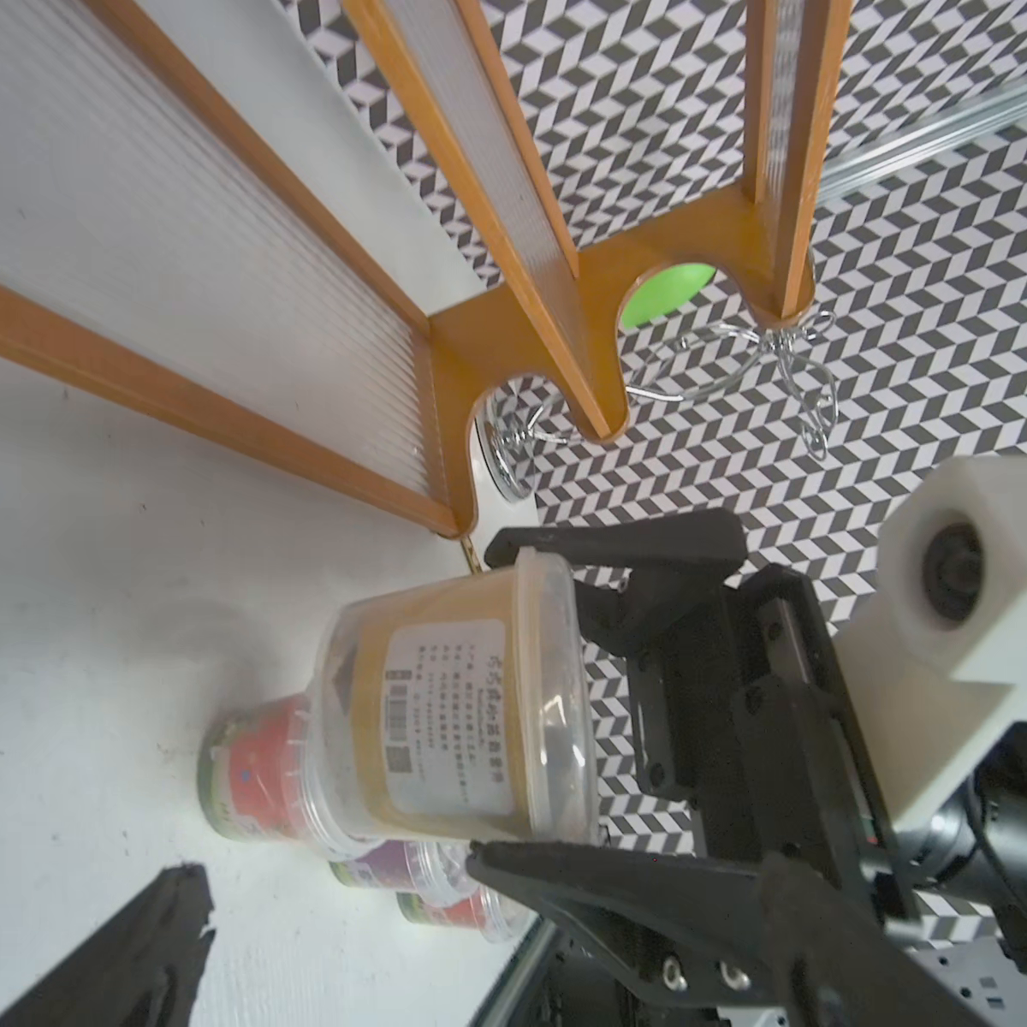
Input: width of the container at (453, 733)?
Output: Roughly 0.072 metres
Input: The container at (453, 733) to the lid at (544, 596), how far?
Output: Roughly 0.038 metres
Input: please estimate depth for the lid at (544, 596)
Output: Roughly 0.145 metres
